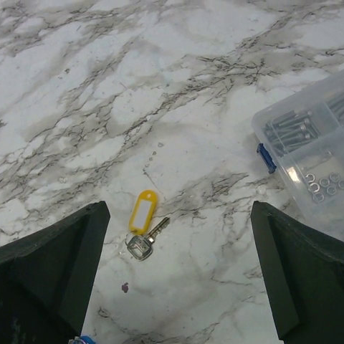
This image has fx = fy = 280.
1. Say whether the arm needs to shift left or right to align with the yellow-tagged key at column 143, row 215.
For the yellow-tagged key at column 143, row 215, it's left.
